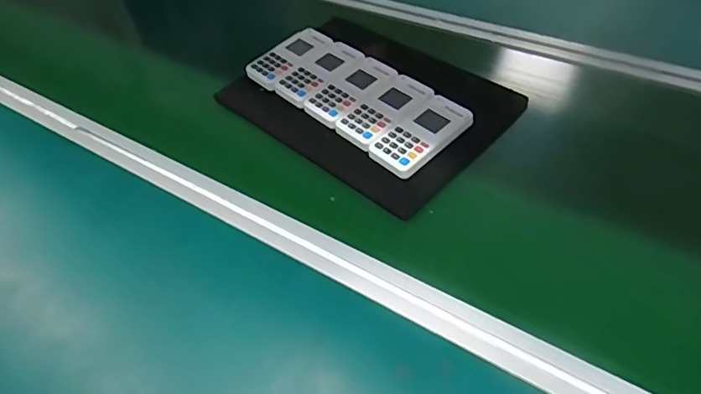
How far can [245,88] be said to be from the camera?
0.713 meters

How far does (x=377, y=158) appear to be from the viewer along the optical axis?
0.577m

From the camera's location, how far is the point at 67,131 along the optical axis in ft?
2.299

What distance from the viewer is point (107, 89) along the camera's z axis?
3.335 ft

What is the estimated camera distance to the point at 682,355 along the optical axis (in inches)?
27.12

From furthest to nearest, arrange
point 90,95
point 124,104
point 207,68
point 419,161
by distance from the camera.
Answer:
point 207,68 → point 124,104 → point 90,95 → point 419,161

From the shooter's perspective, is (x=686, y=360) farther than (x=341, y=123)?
Yes

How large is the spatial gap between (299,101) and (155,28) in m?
1.033

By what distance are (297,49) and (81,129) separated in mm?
316

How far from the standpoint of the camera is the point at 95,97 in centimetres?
100.6

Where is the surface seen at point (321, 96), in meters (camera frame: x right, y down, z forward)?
(-0.037, -0.128, 0.648)

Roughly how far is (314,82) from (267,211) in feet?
0.623

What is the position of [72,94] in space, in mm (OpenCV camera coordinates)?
(-523, -193, 952)

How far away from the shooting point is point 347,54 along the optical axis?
0.687 metres

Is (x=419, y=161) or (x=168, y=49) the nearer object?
(x=419, y=161)

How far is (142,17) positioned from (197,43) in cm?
27.3

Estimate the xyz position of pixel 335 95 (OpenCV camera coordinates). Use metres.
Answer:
(-0.019, -0.130, 0.645)

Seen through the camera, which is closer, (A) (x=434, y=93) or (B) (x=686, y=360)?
(A) (x=434, y=93)

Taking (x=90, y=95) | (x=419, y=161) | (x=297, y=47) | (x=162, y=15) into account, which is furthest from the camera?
(x=162, y=15)

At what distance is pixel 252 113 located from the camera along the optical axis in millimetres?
738

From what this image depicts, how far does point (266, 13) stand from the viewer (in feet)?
5.946

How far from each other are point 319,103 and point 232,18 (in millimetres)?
1237

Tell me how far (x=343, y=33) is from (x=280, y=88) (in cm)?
13.2
